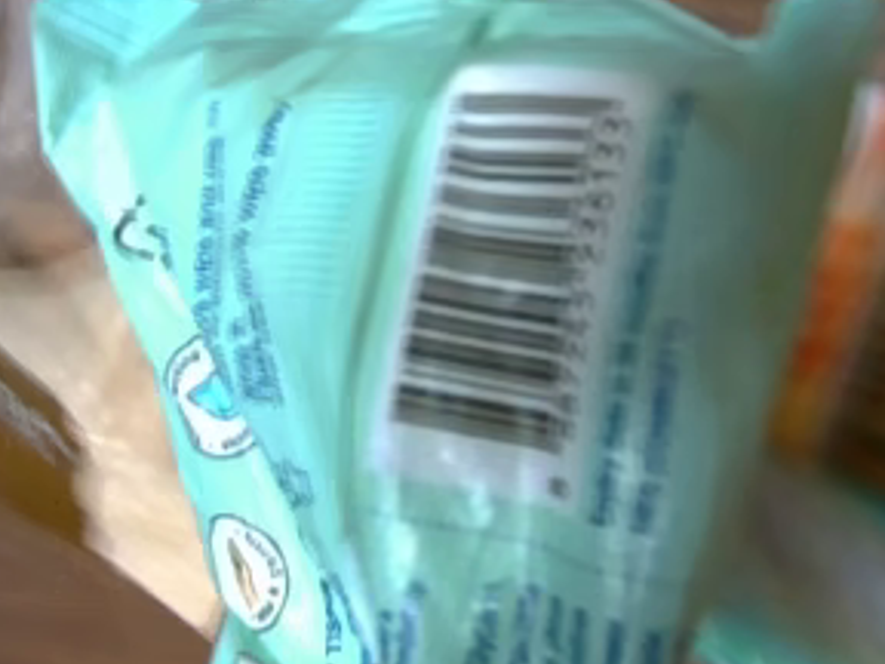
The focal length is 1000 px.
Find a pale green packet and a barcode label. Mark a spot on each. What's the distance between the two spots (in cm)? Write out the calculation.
Pale green packet: at (447, 179), depth ≈ 7.2 cm
Barcode label: at (536, 158), depth ≈ 7.0 cm
Gap across the image ≈ 0.7 cm
Depth gap = 7.2 − 7.0 = 0.2 cm
Straight-line distance = √(gap across the image² + depth gap²) = √(0.7² + 0.2²) = 0.7 cm
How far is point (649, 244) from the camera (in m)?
0.068
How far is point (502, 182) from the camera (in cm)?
7.1
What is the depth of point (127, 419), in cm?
23.3
